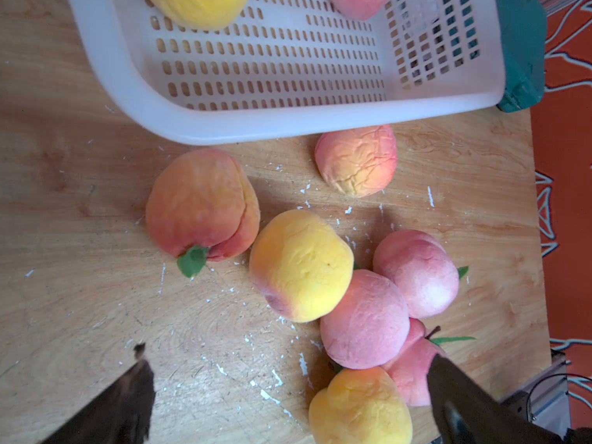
pre-approach fingertip alignment for the orange peach near (353, 155): 6.2 centimeters to the right, 3.7 centimeters up
horizontal and vertical TCP correction for the white basket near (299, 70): 1.8 centimeters to the right, 9.8 centimeters up
the yellow peach near (302, 259) left/right from fingers: 1.4 centimeters to the right
axial distance tip to the orange peach near (353, 155): 16.1 centimeters
the yellow peach near (302, 259) depth: 17.5 centimeters
the green leaf near (192, 260) left or right of hand: left
end effector to the green leaf near (192, 260) axial: 7.7 centimeters
